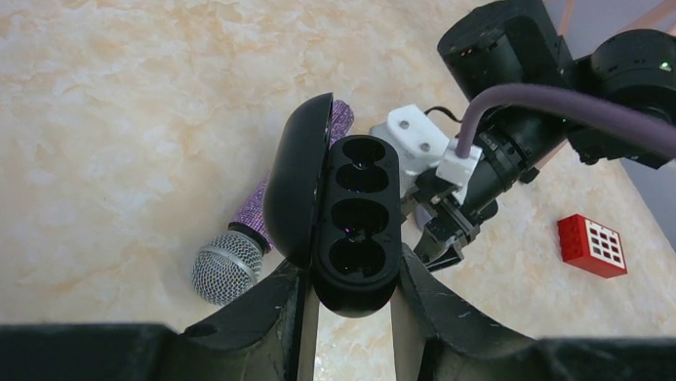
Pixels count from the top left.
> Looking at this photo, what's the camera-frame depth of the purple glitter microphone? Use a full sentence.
From the lens, the purple glitter microphone is about 12.1 inches away.
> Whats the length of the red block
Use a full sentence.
Judging from the image, the red block is about 4.1 inches long.
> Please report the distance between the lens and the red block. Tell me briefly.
The depth of the red block is 22.7 inches.
